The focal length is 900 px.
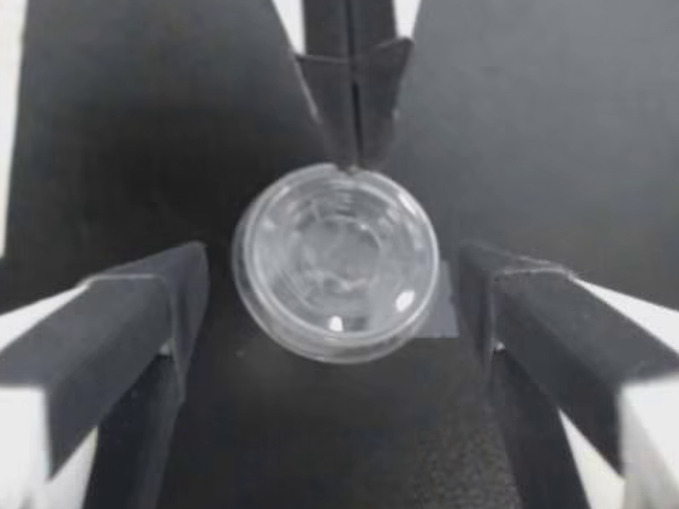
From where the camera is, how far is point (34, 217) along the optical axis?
22.1 cm

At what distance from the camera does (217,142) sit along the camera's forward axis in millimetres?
239

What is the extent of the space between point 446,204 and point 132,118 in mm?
87

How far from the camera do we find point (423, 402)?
219 mm

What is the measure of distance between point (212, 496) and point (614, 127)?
155mm

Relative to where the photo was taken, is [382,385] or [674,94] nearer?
[382,385]

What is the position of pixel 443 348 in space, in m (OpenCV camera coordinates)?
(0.026, 0.023, 0.226)

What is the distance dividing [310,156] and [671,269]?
0.339ft

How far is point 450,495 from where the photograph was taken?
21.1 cm

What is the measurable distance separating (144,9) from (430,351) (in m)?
0.12

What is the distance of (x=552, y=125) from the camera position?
261 millimetres

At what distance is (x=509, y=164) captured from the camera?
9.93 inches

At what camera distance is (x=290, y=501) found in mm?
204

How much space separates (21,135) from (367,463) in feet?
0.39

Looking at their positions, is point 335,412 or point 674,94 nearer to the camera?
point 335,412

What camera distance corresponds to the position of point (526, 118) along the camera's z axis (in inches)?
10.24

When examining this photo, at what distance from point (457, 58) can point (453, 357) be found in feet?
0.30

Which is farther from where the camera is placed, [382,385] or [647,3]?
[647,3]

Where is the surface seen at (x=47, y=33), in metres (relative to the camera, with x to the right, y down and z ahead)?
(-0.079, -0.060, 0.244)

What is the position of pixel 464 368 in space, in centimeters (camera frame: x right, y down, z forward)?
(3.1, 2.8, 22.4)

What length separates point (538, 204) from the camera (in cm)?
24.8
